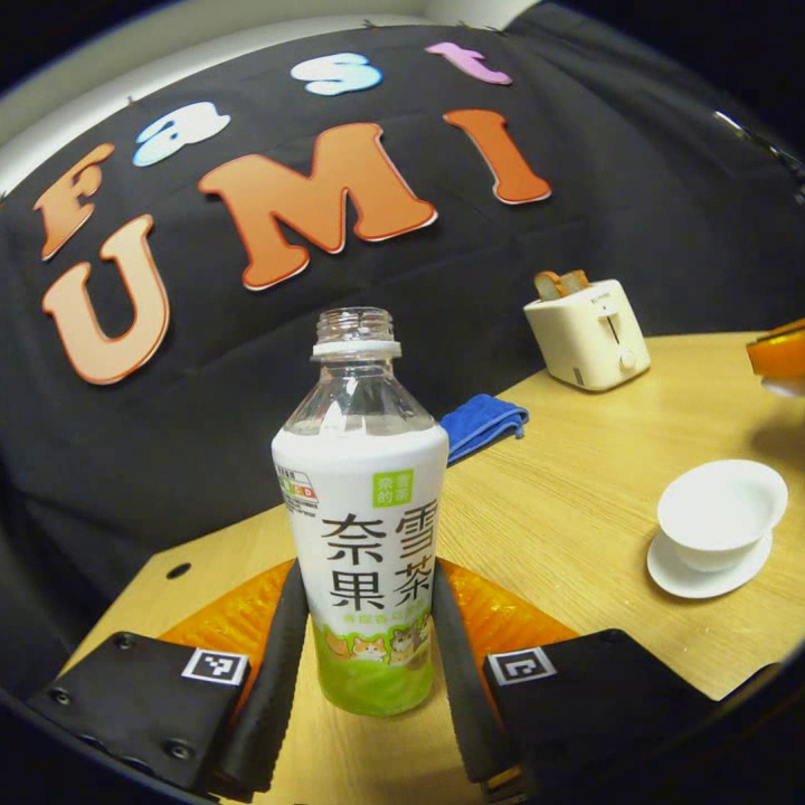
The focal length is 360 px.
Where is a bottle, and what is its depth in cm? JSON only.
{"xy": [358, 445], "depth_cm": 10.2}
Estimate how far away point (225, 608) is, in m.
0.097
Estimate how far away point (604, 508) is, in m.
0.252
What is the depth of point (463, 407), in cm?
59.2
